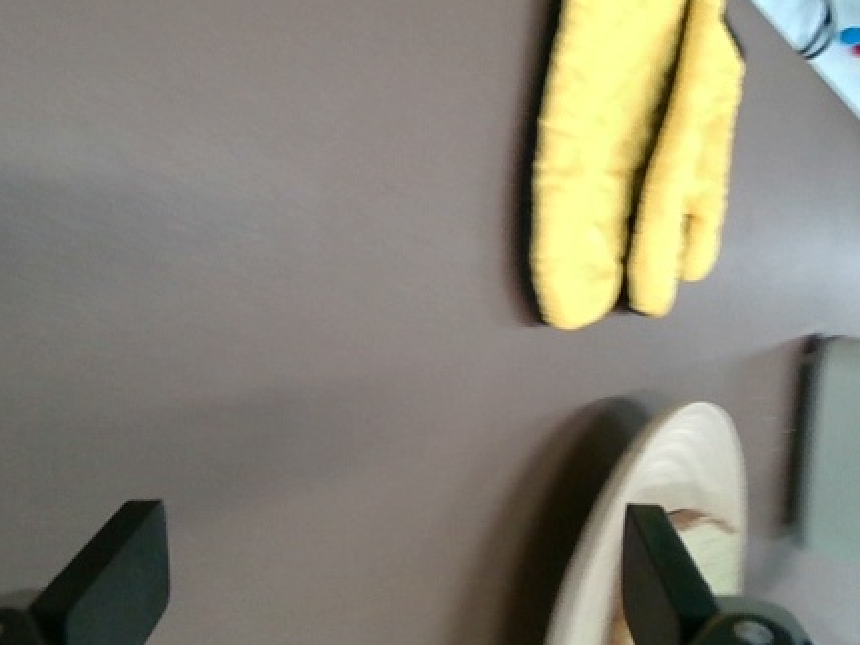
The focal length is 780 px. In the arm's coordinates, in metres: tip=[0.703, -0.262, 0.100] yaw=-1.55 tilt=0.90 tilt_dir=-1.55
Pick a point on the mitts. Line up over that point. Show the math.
Mitts: at (627, 158)
Where the gripper would land: (134, 451)
Gap right in the picture ≈ 0.294 m
Gap up in the picture ≈ 0.091 m
Picture right, in the arm's axes = (cos(yaw), sin(yaw)) = (cos(-1.55), sin(-1.55)) = (0.021, -1.000)
Picture up, in the arm's axes = (-sin(yaw), cos(yaw)) = (1.000, 0.021)
Move = gap right × picture right + gap up × picture up = 0.294 × (0.021, -1.000) + 0.091 × (1.000, 0.021) = (0.097, -0.292) m
Target = tip + move = (0.703, -0.262) + (0.097, -0.292) = (0.800, -0.554) m
Length of the move = √(0.097² + (-0.292)²) = 0.308 m
Lined up before the move (within 0.02 m)? 0.308 ≥ 0.02, so no
